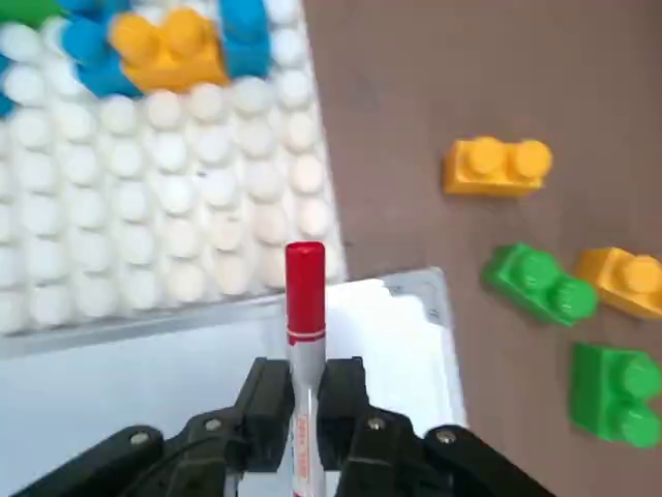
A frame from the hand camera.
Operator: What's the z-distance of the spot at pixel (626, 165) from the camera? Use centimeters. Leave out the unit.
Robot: 32.7
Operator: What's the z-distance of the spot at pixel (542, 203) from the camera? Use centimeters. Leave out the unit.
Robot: 32.2
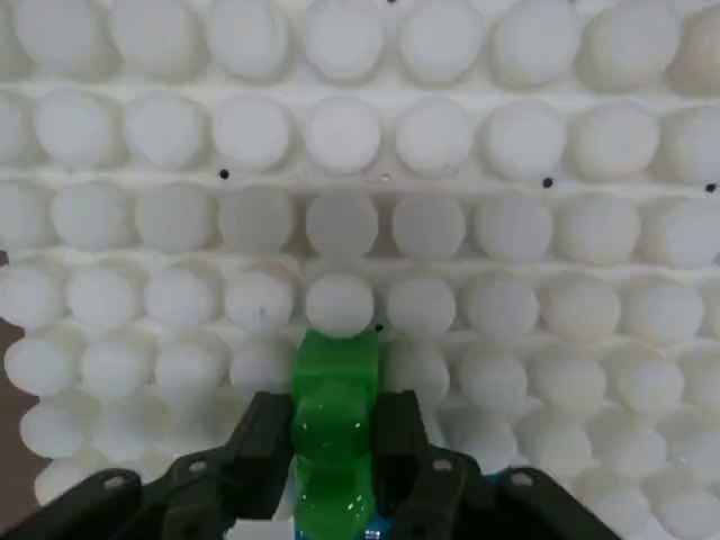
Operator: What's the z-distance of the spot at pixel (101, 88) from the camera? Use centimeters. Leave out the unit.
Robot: 15.6
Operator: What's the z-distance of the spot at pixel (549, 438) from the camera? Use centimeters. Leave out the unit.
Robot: 18.3
